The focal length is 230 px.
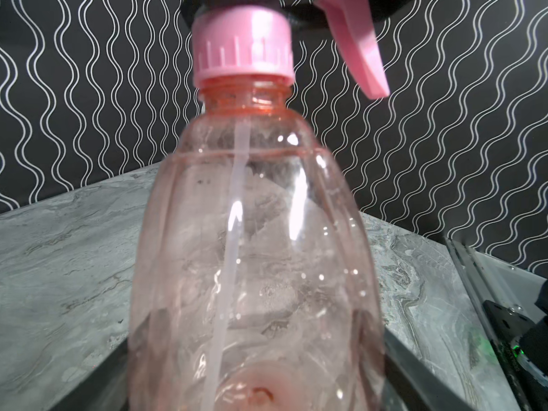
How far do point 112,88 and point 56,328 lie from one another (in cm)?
39.5

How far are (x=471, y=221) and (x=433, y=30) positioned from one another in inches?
15.98

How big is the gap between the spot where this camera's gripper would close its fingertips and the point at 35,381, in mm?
238

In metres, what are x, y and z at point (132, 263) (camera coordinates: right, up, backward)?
(-0.193, -0.073, -0.307)

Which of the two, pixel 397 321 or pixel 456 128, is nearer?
pixel 397 321

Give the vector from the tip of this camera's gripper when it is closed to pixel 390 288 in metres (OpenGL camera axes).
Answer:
(0.202, -0.085, -0.311)

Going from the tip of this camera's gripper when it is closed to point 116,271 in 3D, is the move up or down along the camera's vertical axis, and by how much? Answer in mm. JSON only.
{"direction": "down", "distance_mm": 33}

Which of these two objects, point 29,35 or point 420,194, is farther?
point 420,194

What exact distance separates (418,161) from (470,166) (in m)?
0.098

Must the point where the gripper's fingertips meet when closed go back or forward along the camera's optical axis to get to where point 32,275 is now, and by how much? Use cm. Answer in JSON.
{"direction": "forward", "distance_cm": 16.2}

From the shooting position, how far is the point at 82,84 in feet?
1.229

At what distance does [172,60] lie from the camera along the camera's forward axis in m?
0.529

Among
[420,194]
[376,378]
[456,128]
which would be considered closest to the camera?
[376,378]

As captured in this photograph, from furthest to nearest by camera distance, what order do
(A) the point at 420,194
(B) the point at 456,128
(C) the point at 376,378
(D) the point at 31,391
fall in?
(A) the point at 420,194
(B) the point at 456,128
(D) the point at 31,391
(C) the point at 376,378

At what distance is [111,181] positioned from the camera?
1.442 ft

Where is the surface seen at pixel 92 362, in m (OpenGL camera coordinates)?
(-0.169, -0.136, -0.213)

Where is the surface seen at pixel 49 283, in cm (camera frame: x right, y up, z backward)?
(-25.9, -8.3, -25.7)

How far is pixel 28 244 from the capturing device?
0.288m

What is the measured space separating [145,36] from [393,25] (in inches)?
20.34

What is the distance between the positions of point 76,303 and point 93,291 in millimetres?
18

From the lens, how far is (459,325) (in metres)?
0.379

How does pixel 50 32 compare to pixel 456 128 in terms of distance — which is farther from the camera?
pixel 456 128

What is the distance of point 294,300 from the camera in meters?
0.069

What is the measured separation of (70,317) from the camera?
0.775 ft

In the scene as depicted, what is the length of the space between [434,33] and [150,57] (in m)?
0.589

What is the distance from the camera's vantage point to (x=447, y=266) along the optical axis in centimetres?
50.5

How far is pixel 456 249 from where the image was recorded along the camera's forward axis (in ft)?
1.868
